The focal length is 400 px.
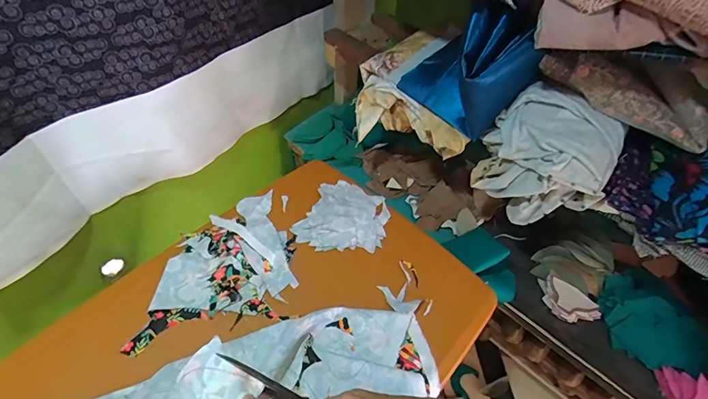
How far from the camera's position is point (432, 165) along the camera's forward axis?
98.9 centimetres

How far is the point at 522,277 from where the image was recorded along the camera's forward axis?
0.818 m

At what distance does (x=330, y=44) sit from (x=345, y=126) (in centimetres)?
21.3

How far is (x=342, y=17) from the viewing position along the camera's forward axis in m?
0.964

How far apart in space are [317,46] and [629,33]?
0.747m

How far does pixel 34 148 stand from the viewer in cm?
70.1

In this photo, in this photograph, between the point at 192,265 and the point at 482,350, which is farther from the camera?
the point at 482,350

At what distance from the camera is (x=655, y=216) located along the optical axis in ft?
1.822

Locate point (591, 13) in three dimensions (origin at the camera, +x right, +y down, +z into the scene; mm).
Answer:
(289, -226, 490)

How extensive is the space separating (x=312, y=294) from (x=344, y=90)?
581mm

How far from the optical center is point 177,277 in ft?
2.220

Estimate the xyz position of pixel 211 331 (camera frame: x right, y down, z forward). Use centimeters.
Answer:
(-22.2, 20.5, 62.5)

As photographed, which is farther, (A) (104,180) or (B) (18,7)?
(A) (104,180)

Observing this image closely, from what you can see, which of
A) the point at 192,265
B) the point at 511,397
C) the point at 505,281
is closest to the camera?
the point at 192,265

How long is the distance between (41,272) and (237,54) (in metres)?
0.662

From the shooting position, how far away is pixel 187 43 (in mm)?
766

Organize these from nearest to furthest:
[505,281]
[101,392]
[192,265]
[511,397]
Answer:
[101,392] → [192,265] → [505,281] → [511,397]

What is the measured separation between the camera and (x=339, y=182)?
33.03 inches

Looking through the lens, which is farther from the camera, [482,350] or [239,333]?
[482,350]

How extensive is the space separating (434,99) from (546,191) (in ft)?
0.792

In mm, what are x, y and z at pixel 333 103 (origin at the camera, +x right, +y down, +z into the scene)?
(-57, -273, 1146)

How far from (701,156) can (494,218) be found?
14.77 inches

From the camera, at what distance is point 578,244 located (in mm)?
816
